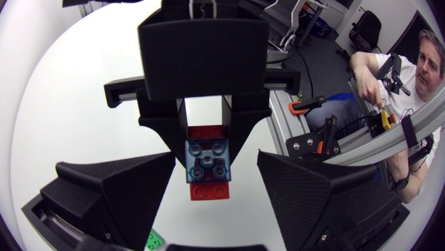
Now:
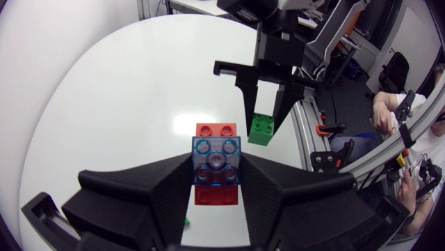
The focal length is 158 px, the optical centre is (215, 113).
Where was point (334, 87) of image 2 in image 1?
[302, 47]
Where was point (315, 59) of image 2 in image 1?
[280, 27]
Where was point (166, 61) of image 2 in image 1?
[106, 59]
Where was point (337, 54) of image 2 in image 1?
[303, 14]
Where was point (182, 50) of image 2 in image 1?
[123, 41]
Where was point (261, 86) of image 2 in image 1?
hidden
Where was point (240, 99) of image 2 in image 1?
hidden
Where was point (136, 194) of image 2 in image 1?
on the gripper
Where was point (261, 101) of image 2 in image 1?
hidden
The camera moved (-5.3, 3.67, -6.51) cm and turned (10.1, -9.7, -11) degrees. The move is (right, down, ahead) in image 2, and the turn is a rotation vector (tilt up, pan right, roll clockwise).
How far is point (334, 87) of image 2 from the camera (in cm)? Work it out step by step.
In image 1: (302, 47)
Lens distortion: too large to triangulate
Depth ≈ 161.4 cm
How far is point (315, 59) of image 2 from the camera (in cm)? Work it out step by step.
In image 1: (280, 27)
Lens distortion: too large to triangulate
Depth ≈ 31.3 cm
